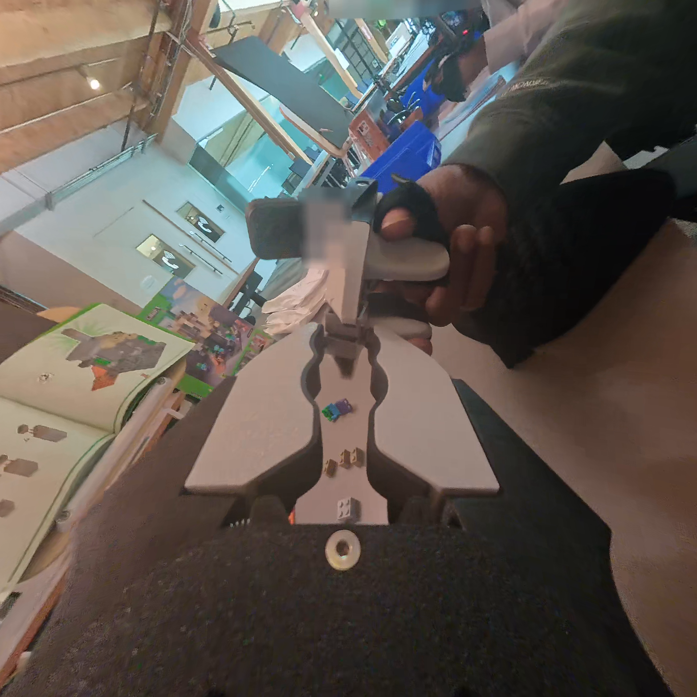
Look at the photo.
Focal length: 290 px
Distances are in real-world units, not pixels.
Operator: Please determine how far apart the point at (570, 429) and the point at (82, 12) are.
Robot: Approximately 548.9cm
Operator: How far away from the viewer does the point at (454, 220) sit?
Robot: Approximately 19.0cm
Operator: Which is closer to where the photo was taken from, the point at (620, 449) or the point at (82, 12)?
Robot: The point at (620, 449)
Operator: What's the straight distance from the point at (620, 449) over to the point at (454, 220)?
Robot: Approximately 16.3cm
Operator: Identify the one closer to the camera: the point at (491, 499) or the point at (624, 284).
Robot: The point at (491, 499)
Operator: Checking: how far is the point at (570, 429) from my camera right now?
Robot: Approximately 18.3cm
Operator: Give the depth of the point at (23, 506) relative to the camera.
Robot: Approximately 33.1cm
